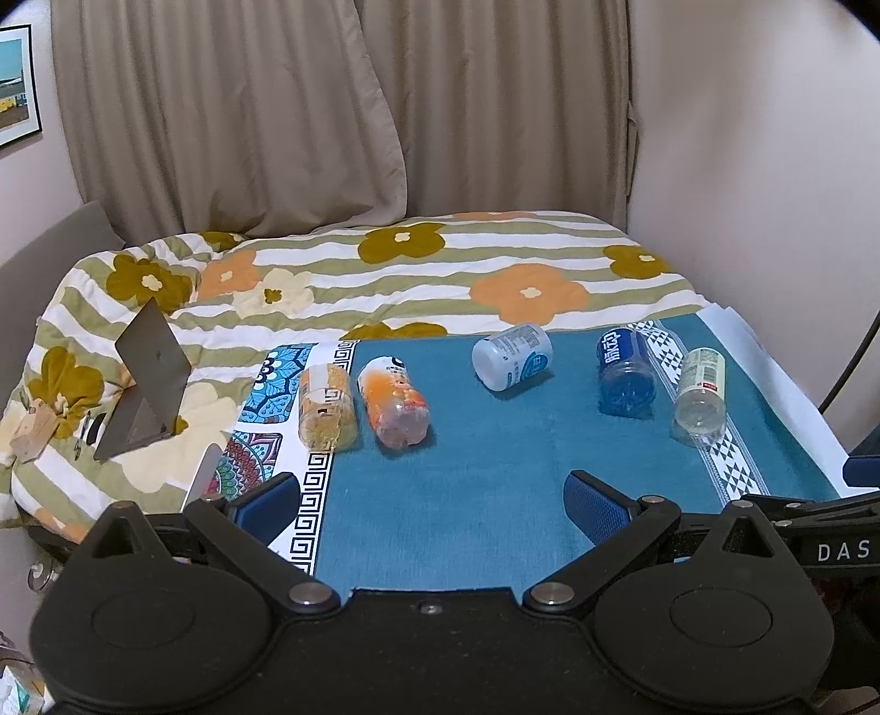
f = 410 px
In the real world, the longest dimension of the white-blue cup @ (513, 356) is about 9.4 cm.
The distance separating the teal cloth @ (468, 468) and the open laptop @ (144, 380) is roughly 63.5 cm.
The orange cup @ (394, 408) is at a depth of 38.7 cm.
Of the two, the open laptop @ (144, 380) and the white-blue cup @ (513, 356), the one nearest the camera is the white-blue cup.
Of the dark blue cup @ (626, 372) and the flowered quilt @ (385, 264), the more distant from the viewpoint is the flowered quilt.
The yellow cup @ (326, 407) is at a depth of 38.9 cm.
